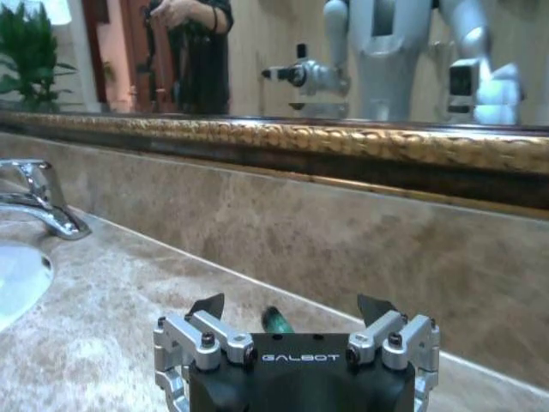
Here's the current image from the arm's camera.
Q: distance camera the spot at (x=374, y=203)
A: ~12.0 in
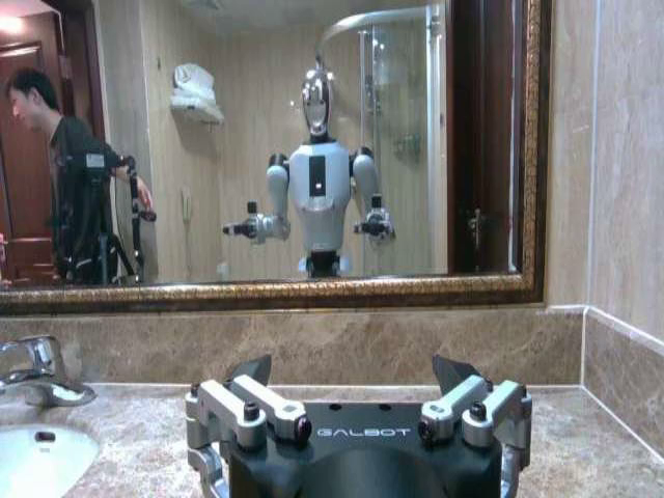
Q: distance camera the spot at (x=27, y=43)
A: ~82.0 in
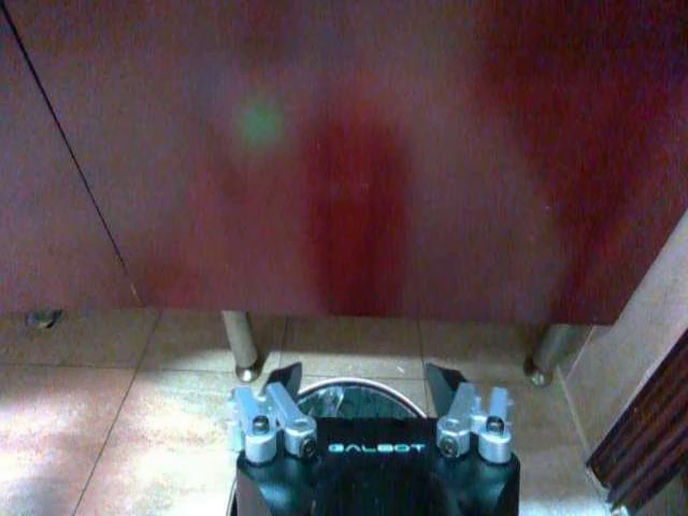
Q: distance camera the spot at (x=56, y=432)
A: ~26.4 in
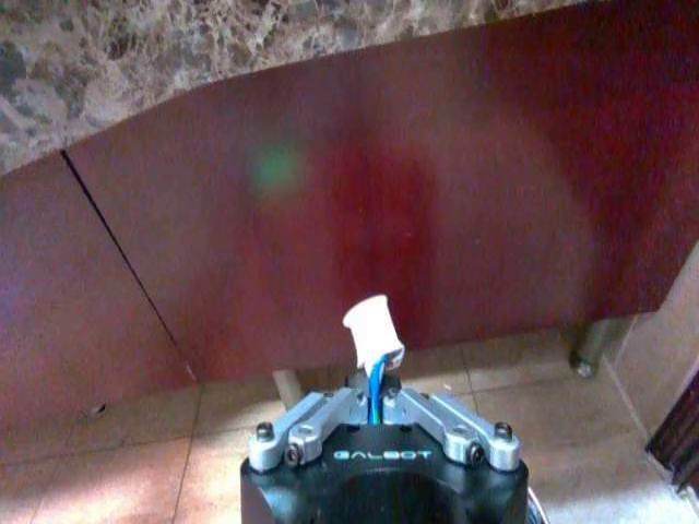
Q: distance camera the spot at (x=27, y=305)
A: ~18.8 in
